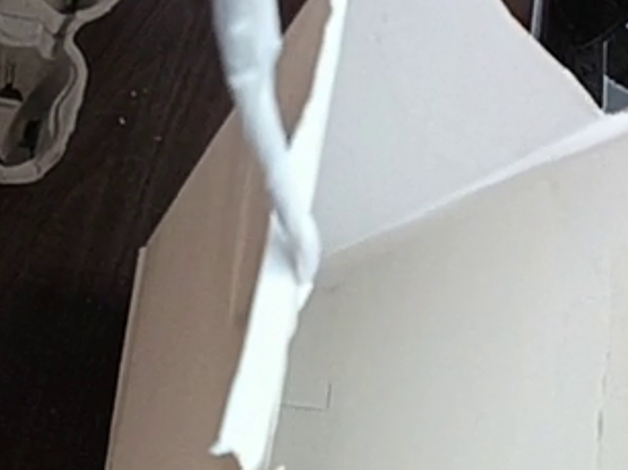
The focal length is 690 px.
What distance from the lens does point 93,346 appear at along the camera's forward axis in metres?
0.368

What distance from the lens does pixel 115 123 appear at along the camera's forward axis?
41.5 cm

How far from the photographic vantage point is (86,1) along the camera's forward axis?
0.407m

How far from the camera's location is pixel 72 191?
39.2cm

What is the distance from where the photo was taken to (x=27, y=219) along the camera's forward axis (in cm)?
37.6

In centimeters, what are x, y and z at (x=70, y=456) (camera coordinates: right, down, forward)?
(-12.9, 12.2, 34.4)

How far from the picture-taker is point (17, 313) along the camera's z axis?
357mm

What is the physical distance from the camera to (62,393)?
0.353 metres

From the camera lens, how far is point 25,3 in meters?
0.373

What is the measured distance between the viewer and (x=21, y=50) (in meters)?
0.368
